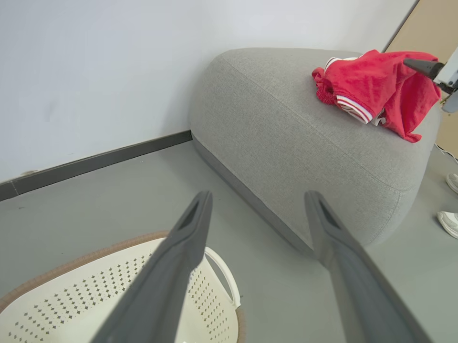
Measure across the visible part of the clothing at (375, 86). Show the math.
True size ≈ 12.7 cm
Edge pixels: (361, 121), (389, 52)
Apparent size = sqrt((389 - 361)^2 + (121 - 52)^2) = 74 px
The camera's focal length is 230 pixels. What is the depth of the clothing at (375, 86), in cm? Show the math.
Distance = focal length * true size / apparent size = 230 * 12.7 / 74 = 39.5 cm
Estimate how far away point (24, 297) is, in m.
0.268
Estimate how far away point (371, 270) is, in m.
0.065
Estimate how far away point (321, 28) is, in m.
0.850
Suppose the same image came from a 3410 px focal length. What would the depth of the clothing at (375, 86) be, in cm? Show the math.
Distance = focal length * true size / apparent size = 3410 * 12.7 / 74 = 585.2 cm
